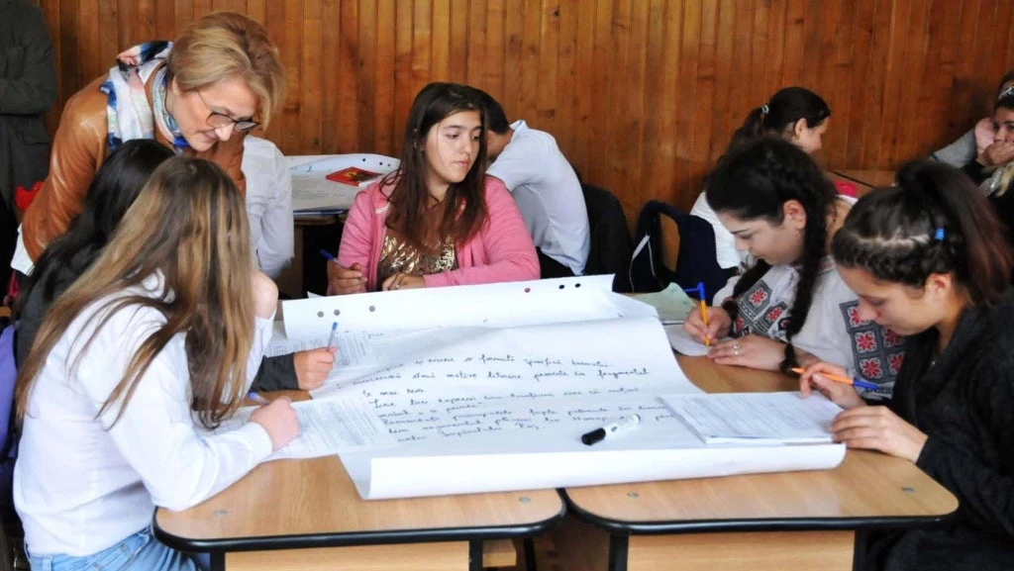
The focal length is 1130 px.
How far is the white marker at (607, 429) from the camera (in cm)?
172.0
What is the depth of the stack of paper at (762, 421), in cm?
183.6
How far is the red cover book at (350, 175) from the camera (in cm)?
417.0
